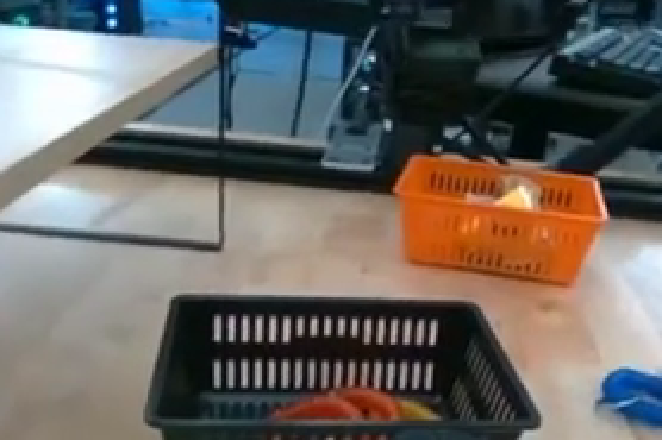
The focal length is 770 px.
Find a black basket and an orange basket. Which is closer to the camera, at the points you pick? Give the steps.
Black basket: at (253, 353), depth ≈ 40.0 cm
Orange basket: at (465, 234), depth ≈ 57.3 cm
Depths: 40.0 < 57.3
Closer to the camera: black basket
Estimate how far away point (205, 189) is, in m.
0.718
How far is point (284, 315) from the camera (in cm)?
39.6
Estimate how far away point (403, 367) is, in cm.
41.2
